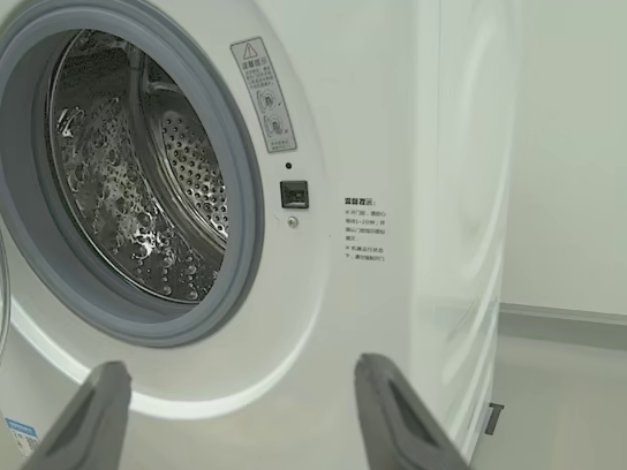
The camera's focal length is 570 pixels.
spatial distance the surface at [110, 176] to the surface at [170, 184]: 6 cm
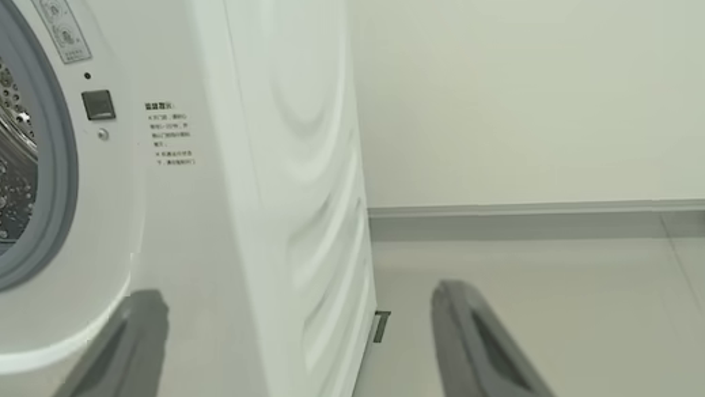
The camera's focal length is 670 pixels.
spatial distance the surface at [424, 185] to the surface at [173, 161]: 73 cm
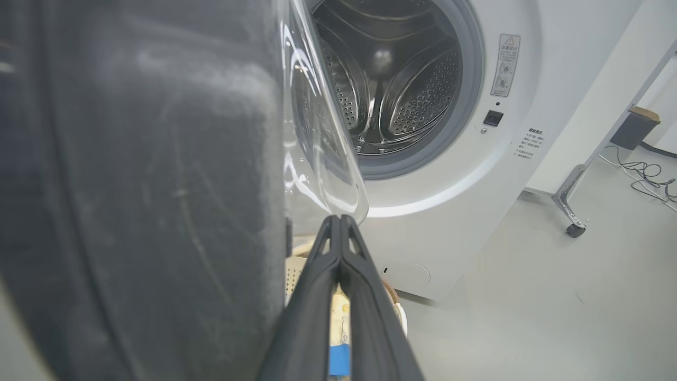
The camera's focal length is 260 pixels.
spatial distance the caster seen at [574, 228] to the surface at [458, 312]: 72 cm
